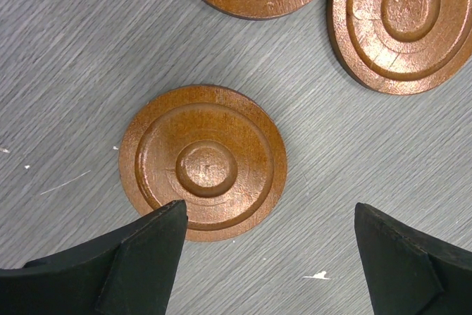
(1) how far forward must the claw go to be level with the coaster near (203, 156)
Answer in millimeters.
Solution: 56 mm
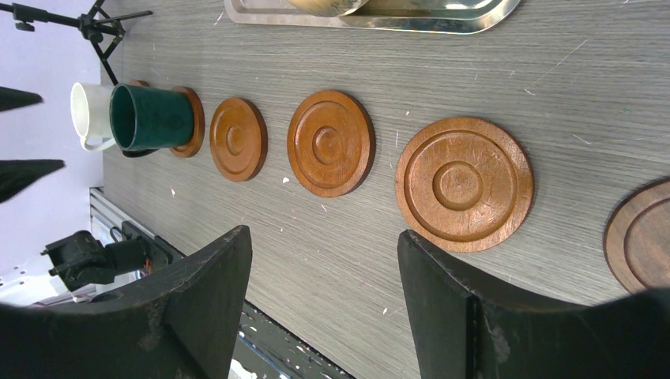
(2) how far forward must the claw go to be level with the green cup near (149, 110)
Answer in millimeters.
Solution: 300 mm
